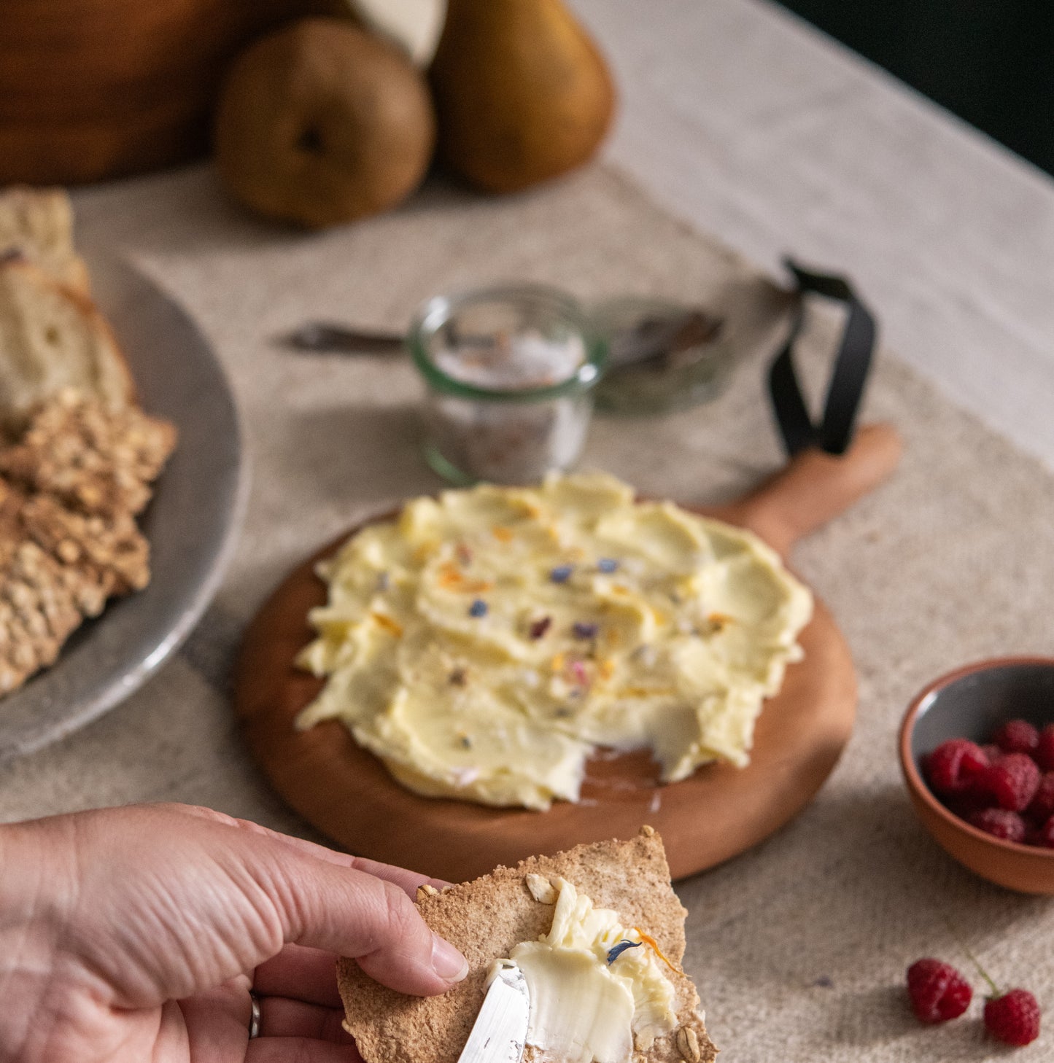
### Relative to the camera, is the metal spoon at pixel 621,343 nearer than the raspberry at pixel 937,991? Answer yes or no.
No

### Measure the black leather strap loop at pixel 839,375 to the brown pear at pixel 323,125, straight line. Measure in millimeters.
237

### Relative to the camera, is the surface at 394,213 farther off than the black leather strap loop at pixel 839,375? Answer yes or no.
Yes

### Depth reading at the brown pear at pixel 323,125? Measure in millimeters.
786

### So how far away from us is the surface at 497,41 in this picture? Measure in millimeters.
796

